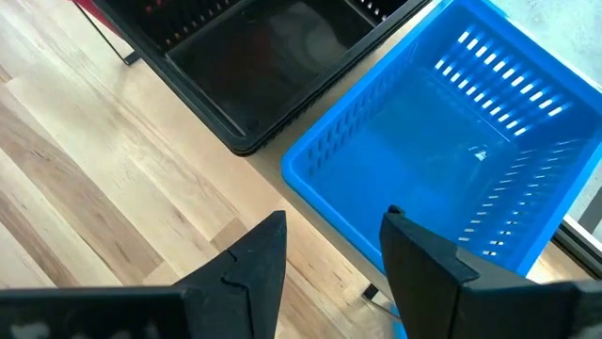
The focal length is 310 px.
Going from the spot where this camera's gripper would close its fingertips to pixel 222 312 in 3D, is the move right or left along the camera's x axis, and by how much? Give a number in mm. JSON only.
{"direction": "left", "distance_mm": 23}

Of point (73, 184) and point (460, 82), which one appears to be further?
point (73, 184)

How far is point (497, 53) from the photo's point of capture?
190 millimetres

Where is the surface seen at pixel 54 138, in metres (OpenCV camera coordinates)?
(-0.279, -0.035, 0.335)

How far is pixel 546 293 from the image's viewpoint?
4.3 centimetres

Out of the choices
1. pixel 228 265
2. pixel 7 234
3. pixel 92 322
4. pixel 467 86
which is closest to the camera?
pixel 92 322

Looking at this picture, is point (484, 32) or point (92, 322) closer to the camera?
point (92, 322)

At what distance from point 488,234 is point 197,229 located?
0.271m

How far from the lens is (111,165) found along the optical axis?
1.099 feet

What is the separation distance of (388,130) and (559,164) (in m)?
0.106

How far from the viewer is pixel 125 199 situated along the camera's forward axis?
1.074 ft

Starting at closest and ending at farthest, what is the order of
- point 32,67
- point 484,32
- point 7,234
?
point 484,32
point 7,234
point 32,67

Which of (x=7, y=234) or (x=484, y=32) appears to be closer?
(x=484, y=32)

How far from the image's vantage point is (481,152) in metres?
0.216

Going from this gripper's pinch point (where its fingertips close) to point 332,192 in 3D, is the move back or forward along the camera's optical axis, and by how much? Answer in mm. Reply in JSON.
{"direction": "forward", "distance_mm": 90}

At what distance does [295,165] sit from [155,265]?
0.249 meters

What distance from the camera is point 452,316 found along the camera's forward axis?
0.207 ft

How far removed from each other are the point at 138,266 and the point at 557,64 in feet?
1.253

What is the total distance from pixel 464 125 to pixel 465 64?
0.138 feet

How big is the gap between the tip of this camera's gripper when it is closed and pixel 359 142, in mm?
110

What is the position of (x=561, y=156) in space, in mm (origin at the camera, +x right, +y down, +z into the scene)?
(162, -9, 191)

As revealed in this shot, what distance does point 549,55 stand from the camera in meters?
0.176

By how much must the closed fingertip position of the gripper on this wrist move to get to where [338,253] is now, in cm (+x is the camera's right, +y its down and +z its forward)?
(2.6, 7.3, 22.8)

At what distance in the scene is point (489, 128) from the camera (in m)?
0.221

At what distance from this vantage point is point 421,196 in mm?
205

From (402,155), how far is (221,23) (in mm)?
160

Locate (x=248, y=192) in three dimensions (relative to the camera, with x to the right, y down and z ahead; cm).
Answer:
(-6.3, 2.4, 34.4)
